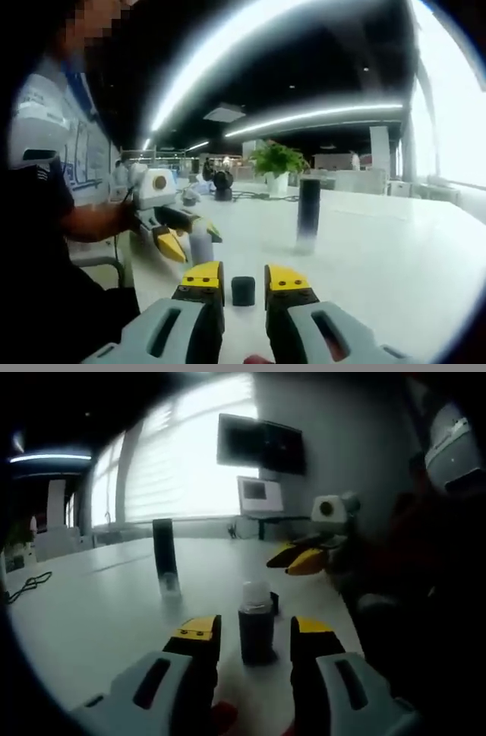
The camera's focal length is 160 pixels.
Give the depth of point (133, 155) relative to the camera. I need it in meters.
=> Roughly 4.40 m.
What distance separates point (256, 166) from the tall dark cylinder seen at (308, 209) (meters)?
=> Roughly 0.81 m.
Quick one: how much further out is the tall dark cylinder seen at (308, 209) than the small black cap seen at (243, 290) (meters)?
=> Roughly 0.10 m.
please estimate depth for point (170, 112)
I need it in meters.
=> Roughly 3.61 m.
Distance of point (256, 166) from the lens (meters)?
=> Roughly 1.03 m.
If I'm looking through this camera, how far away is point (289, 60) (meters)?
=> Roughly 1.95 m.
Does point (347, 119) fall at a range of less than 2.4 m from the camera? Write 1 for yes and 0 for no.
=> 0
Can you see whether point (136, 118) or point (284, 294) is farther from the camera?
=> Point (136, 118).
